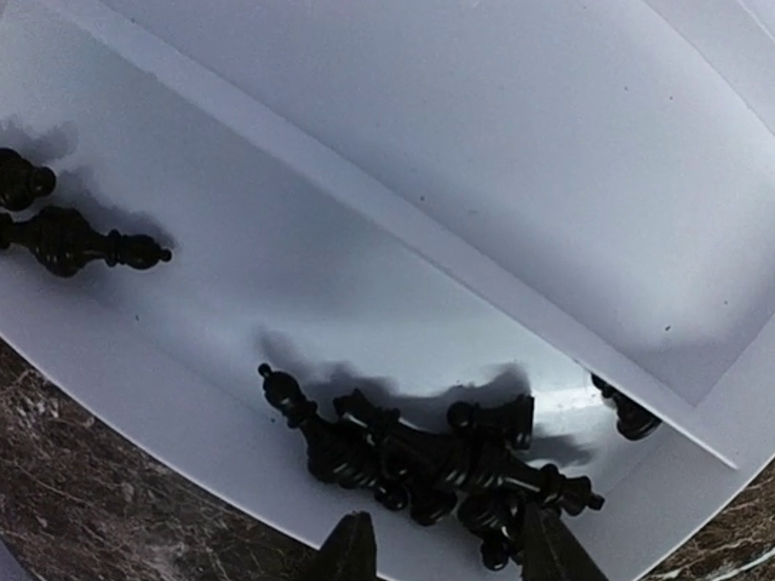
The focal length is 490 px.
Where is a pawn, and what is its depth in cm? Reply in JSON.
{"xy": [504, 423], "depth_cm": 13.3}
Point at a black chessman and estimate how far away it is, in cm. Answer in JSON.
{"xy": [19, 183], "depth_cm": 10.3}
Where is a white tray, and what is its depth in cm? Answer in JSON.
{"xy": [431, 162], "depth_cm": 11.6}
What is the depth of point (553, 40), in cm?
10.6
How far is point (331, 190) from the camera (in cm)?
11.6
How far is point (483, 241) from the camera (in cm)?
12.2
